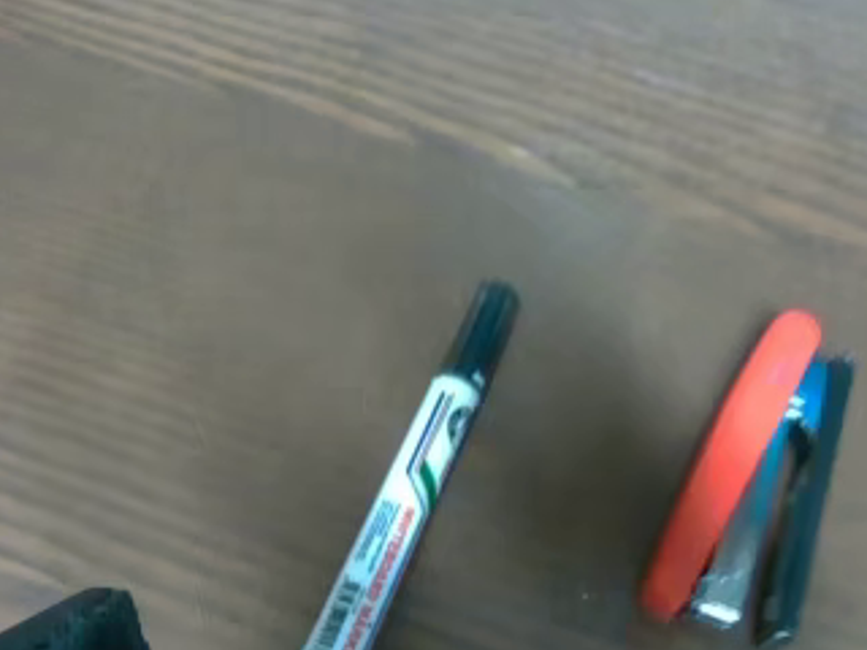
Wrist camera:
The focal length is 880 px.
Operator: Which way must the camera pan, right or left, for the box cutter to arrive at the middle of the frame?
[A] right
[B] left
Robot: [A] right
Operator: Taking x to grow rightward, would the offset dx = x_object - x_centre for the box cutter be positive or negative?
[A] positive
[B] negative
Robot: [A] positive
